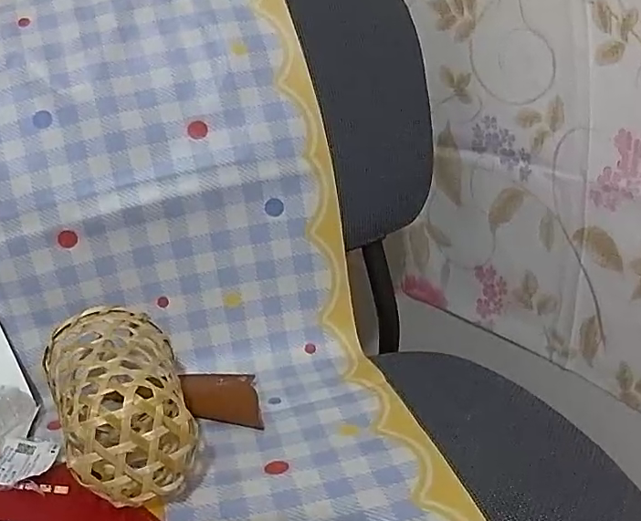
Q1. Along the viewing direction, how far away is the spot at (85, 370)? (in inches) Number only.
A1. 11

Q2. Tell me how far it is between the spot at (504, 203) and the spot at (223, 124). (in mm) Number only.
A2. 279

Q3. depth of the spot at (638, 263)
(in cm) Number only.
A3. 43

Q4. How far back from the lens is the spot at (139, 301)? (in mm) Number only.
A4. 431

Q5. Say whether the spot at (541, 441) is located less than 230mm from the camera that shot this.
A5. no

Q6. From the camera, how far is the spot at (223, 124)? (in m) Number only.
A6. 0.43

